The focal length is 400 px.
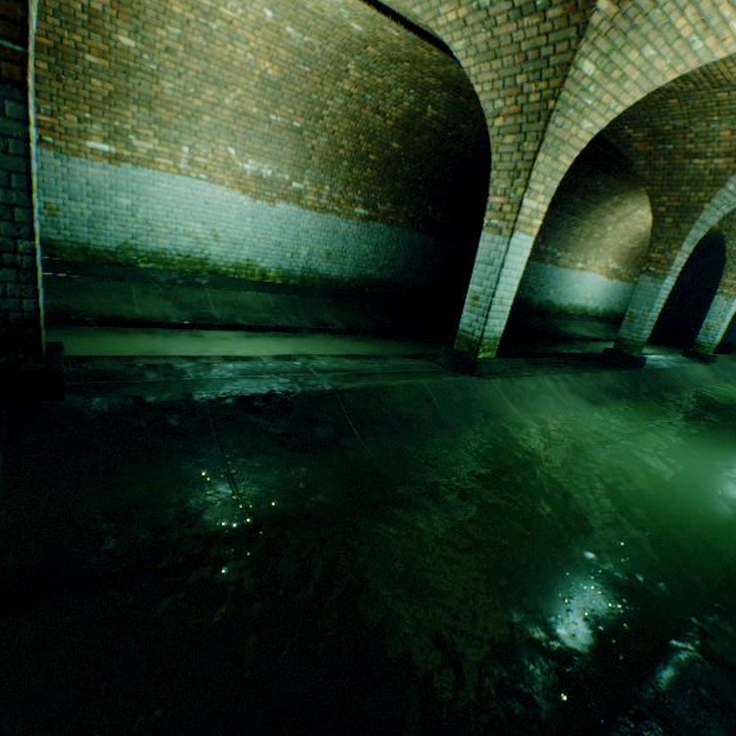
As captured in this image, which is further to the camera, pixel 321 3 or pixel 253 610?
pixel 321 3

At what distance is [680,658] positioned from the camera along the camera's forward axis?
2.16 metres

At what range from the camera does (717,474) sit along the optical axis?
200 inches

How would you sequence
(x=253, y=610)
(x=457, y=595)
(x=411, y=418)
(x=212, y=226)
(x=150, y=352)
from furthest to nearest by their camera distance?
(x=212, y=226), (x=150, y=352), (x=411, y=418), (x=457, y=595), (x=253, y=610)

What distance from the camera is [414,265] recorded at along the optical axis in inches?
423

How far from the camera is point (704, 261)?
19140 millimetres

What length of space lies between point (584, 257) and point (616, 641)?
15.5m

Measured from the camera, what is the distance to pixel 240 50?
20.6ft

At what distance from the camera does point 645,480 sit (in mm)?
4497

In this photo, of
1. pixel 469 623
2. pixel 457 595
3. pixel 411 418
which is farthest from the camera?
pixel 411 418

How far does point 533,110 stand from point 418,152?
508cm

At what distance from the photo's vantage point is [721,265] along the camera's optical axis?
18973mm

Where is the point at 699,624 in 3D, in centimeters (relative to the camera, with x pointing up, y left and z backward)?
(-157, -202, -243)

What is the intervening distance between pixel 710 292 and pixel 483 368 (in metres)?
20.5

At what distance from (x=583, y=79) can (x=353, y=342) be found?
510cm

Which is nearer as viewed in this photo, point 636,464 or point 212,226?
point 636,464

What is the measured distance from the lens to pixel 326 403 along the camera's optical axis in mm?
3824

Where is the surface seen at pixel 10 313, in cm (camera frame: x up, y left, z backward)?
(34, 230, -254)

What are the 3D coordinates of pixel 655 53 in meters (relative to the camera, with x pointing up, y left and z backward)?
(3.18, -2.91, -4.18)

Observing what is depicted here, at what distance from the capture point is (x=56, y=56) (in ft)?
18.3

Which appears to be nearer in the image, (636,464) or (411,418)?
(411,418)

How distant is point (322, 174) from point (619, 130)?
560 cm

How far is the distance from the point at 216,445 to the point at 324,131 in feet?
23.4
